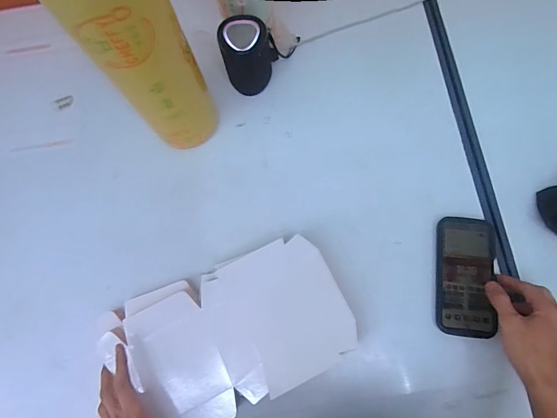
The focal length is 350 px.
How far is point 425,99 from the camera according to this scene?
1.945ft

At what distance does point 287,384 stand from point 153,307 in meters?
0.208

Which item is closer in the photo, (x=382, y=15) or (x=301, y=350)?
(x=301, y=350)

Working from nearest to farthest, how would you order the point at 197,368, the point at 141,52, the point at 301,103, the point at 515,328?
the point at 141,52 → the point at 515,328 → the point at 197,368 → the point at 301,103

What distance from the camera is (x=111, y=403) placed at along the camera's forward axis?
43.5cm

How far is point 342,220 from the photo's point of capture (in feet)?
1.788

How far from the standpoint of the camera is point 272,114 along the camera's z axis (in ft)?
1.957

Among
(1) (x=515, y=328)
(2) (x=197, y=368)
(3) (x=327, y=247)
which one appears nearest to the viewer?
(1) (x=515, y=328)

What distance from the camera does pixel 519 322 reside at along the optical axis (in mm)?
411

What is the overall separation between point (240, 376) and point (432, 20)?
669 mm

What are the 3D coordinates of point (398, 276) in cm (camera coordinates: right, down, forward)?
(17.9, 10.0, 51.7)

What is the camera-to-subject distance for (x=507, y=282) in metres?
0.472

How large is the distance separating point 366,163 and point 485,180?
0.607ft

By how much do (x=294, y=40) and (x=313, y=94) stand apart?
0.344 feet

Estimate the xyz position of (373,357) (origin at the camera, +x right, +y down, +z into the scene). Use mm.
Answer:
(135, 211, 496)

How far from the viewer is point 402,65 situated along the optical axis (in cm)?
61.0

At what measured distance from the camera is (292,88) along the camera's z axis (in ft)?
2.002

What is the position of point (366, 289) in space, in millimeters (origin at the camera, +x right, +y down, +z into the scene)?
(130, 120, 516)

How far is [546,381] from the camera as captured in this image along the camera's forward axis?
37.5cm

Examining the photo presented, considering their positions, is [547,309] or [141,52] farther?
[547,309]

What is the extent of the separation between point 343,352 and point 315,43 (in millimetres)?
513

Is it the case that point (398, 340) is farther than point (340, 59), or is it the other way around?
point (340, 59)

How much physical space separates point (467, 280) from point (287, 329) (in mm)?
264
